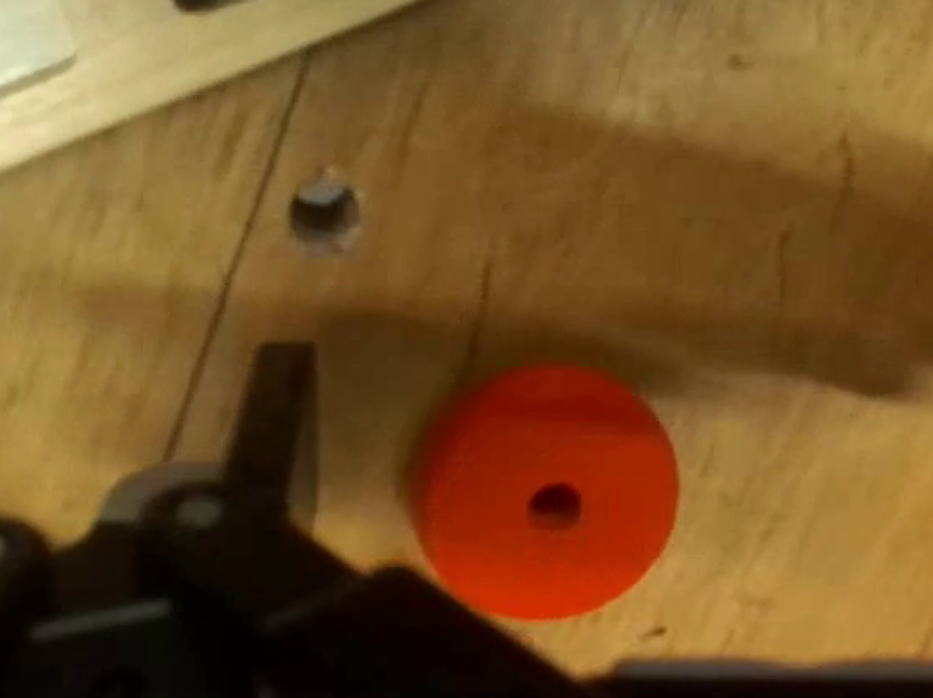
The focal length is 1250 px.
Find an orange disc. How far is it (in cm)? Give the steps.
Position in the image: (546, 469)
Opposite edges: (415, 492), (677, 492)
Size in the image = 677 - 415 = 262 px
Real size ≈ 3.6 cm
Depth = focal length × real size / size in the image = 1250 × 3.6 / 262 = 17.2 cm
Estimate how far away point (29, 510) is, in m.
0.172
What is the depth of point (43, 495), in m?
0.171
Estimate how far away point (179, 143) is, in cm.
15.8
